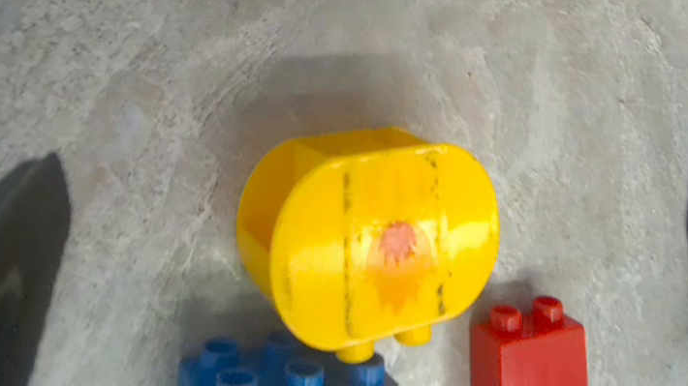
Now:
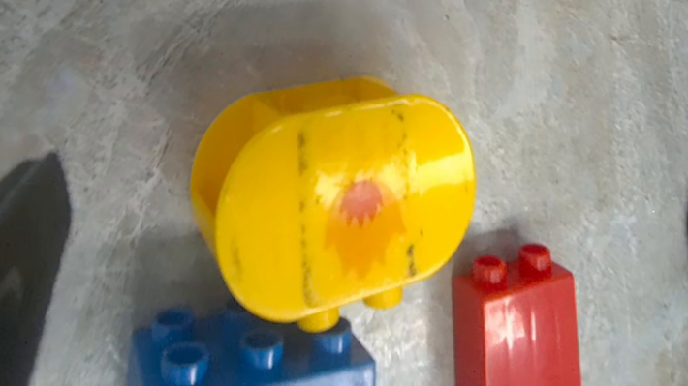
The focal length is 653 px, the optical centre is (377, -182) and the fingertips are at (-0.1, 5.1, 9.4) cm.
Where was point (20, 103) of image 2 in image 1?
[91, 137]
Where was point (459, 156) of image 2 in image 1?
[486, 201]
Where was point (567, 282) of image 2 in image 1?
[578, 333]
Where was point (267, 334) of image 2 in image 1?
[309, 363]
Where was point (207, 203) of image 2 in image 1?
[256, 237]
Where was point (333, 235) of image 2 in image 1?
[372, 271]
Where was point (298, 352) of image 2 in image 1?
[337, 380]
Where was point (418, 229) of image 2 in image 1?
[447, 270]
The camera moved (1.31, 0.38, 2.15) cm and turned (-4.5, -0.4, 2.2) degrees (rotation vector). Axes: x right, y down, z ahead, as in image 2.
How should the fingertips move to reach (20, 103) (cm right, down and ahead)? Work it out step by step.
Match in image 1: (91, 137)
Lens distortion: small
Corrected for the turn = (91, 137) rotated by (4.5, 0.4, -2.2) degrees = (117, 85)
Parallax in x = 117 - 20 = 97 px
Pixels from centre = 117 - 377 = -260 px
Depth = (focal length * move right - pixels from centre * move ahead) / parallax = (653 * 1.31 - (-260) * 2.15) / 97 = (855.43 - (-559)) / 97 = 1414.43 / 97 = 14.6 cm
Right of the camera ≈ -8.0 cm
Down from the camera ≈ 5.9 cm
Offset = (right, down, depth) - fingertips = (-8.0, 5.9, 14.6) - (-0.1, 5.1, 9.4) = (-7.9, 0.8, 5.2) cm
Is that point where the fingertips would close? no
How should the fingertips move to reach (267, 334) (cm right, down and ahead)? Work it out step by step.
Match in image 1: (309, 363)
Lens distortion: small
Corrected for the turn = (309, 363) rotated by (4.5, 0.4, -2.2) degrees = (336, 283)
Parallax in x = 336 - 267 = 69 px
Pixels from centre = 336 - 377 = -41 px
Depth = (focal length * move right - pixels from centre * move ahead) / parallax = (653 * 1.31 - (-41) * 2.15) / 69 = (855.43 - (-88.15)) / 69 = 943.58 / 69 = 13.7 cm
Right of the camera ≈ -2.3 cm
Down from the camera ≈ 10.1 cm
Offset = (right, down, depth) - fingertips = (-2.3, 10.1, 13.7) - (-0.1, 5.1, 9.4) = (-2.2, 5.0, 4.3) cm
Is that point where the fingertips would close? no
